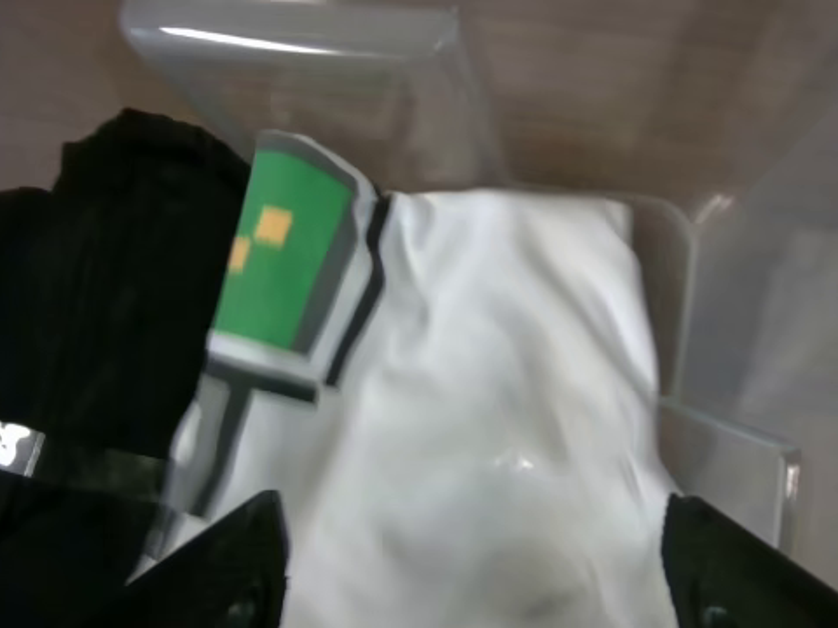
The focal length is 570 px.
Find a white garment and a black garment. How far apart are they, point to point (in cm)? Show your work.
White garment: at (465, 471), depth ≈ 15.6 cm
Black garment: at (84, 269), depth ≈ 16.8 cm
Offset in the image plane ≈ 12.8 cm
Depth offset = 16.8 − 15.6 = 1.2 cm
Straight-line distance = √(offset in the image plane² + depth offset²) = √(12.8² + 1.2²) = 12.9 cm
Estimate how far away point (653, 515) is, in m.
0.16
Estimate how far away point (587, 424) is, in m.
0.16
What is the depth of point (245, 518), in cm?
7.9
